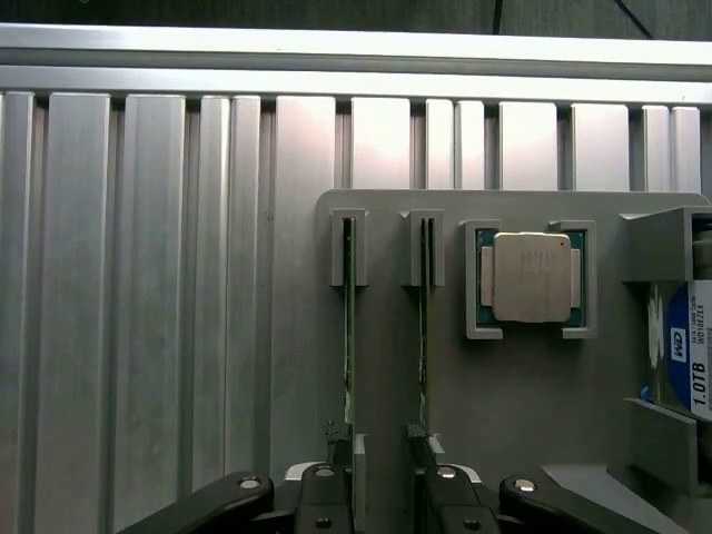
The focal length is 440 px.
the square silver processor at (532, 261) camera distance - 21 cm
width of the square silver processor at (532, 261) - 4 cm
